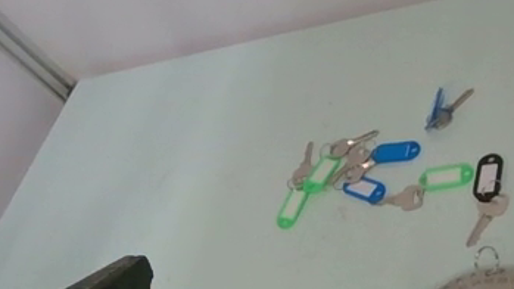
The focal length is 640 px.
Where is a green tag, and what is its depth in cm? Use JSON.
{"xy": [451, 176], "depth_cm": 55.5}
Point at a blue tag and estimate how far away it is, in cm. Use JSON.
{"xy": [391, 151], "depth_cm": 60.0}
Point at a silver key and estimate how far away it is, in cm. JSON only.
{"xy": [491, 207], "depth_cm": 52.0}
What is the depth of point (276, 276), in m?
0.584
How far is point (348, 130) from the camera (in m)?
0.650
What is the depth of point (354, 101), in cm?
67.1
